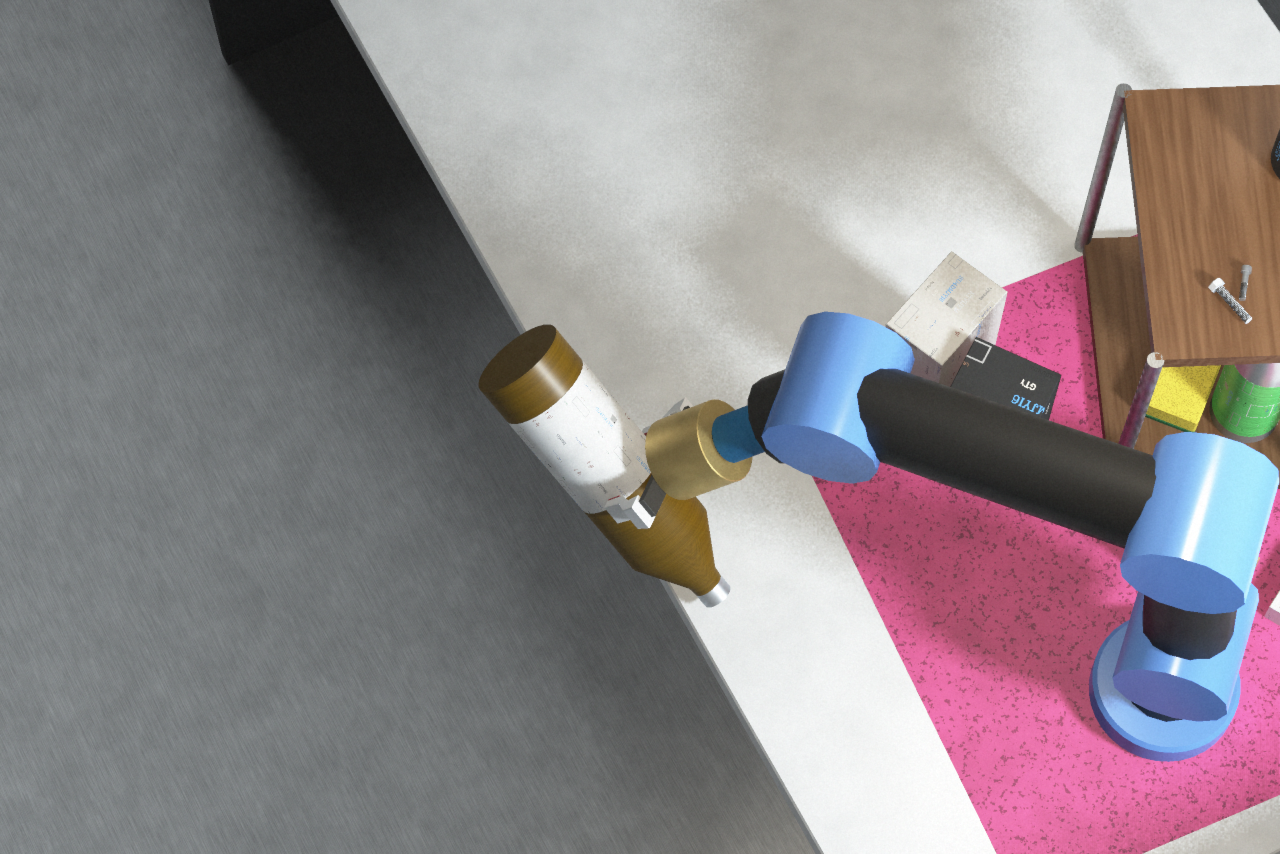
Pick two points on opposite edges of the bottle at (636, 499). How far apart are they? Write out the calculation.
Real size ~ 31.8 cm
Edges: (506, 345), (722, 600)
Size in the image = sqrt((722 - 506)**2 + (600 - 345)**2) = 334 px
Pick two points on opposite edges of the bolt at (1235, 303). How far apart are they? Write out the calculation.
Real size ~ 4.7 cm
Edges: (1213, 281), (1251, 319)
Size in the image = sqrt((1251 - 1213)**2 + (319 - 281)**2) = 54 px
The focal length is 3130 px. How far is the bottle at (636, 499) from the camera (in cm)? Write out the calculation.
Depth = focal length * real size / size in the image = 3130 * 31.8 / 334 = 298.0 cm
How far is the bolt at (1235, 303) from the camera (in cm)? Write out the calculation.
Depth = focal length * real size / size in the image = 3130 * 4.7 / 54 = 272.4 cm
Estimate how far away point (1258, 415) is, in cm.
293.6
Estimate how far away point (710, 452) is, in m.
2.776
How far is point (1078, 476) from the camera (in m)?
2.563
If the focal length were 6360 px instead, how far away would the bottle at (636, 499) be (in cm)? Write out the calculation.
Depth = focal length * real size / size in the image = 6360 * 31.8 / 334 = 605.5 cm
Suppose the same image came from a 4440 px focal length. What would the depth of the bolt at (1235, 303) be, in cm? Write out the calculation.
Depth = focal length * real size / size in the image = 4440 * 4.7 / 54 = 386.4 cm
